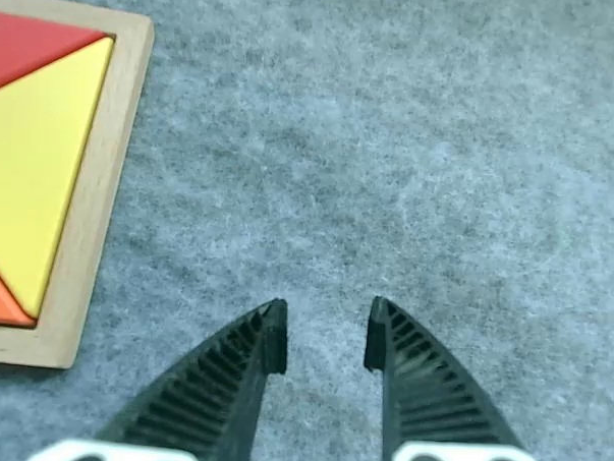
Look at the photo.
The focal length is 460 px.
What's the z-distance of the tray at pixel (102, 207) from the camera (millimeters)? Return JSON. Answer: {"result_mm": 144}
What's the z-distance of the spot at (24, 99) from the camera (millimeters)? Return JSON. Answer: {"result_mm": 149}
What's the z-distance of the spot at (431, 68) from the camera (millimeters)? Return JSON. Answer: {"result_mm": 188}
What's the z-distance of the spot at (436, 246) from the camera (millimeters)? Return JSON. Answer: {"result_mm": 166}
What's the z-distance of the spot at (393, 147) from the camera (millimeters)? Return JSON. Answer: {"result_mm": 175}
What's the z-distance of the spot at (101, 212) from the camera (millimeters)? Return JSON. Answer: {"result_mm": 144}
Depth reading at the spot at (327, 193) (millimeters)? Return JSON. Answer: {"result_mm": 166}
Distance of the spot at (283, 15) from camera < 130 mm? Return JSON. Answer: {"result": false}
